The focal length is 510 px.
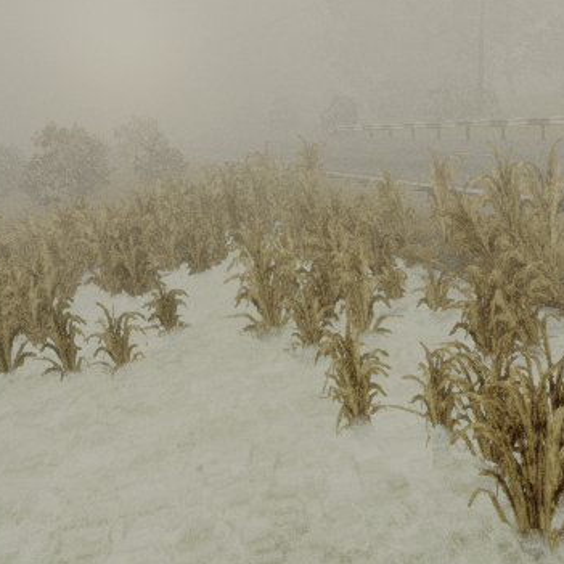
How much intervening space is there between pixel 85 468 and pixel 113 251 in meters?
4.89

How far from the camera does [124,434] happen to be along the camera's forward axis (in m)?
7.06

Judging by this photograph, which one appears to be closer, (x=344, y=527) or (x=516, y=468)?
(x=516, y=468)

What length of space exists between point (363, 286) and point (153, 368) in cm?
369

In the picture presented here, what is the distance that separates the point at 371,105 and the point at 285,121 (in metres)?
8.57

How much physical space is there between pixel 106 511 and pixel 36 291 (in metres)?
4.47

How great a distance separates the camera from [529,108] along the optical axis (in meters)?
29.7

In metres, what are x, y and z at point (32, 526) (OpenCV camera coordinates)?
(-2.61, 2.51, 5.79)

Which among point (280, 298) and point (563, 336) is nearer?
point (563, 336)

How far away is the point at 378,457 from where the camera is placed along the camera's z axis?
5862mm

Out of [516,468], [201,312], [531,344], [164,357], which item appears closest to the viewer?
[516,468]

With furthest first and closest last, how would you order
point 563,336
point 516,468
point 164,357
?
point 164,357, point 563,336, point 516,468

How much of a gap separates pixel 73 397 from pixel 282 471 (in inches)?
147

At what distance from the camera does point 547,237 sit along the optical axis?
7947 mm

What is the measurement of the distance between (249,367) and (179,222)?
17.7 feet

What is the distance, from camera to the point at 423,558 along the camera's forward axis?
464cm

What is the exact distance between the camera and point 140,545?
5306 mm

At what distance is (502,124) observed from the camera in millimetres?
20487

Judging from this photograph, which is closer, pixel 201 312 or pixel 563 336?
pixel 563 336

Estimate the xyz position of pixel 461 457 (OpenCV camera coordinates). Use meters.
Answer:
(1.89, 1.79, 5.64)

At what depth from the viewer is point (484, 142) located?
20.0 metres

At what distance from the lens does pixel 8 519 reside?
5.90 meters
